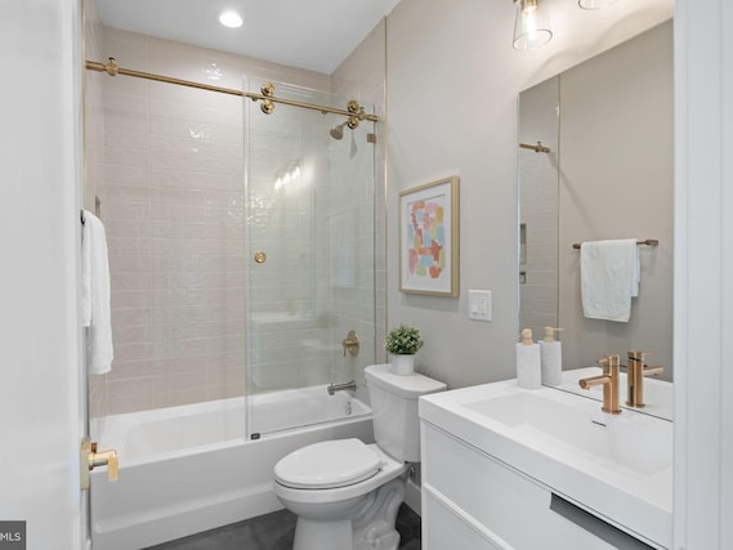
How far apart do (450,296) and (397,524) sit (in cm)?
119

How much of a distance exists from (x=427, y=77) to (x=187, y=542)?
2586mm

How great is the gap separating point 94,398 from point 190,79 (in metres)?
2.06

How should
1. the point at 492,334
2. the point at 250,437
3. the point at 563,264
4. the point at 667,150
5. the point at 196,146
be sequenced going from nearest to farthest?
the point at 667,150, the point at 563,264, the point at 492,334, the point at 250,437, the point at 196,146

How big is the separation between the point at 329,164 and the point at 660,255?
1772 millimetres

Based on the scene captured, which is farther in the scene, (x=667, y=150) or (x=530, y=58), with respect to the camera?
(x=530, y=58)

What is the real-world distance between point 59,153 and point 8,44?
0.21 meters

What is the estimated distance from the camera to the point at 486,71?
1.69 metres

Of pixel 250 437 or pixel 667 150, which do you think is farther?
pixel 250 437

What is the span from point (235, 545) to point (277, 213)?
1701mm

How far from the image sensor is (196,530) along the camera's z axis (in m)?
1.94

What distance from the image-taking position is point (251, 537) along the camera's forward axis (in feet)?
6.28

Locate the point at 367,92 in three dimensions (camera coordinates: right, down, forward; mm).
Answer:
(4, -1164, 2528)

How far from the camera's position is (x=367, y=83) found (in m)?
2.55

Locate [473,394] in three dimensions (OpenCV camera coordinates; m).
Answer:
(0.36, 0.41, 1.37)

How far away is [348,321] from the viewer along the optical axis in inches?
97.3

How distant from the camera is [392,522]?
6.05 ft

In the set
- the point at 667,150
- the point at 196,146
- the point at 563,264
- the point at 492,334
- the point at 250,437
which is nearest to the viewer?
the point at 667,150

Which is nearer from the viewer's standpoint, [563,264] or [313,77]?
[563,264]

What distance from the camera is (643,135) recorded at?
1183 mm

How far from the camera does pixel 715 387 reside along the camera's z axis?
46 centimetres

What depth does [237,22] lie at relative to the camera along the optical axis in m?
2.35

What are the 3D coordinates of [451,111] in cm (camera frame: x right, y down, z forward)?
(39, -76, 187)
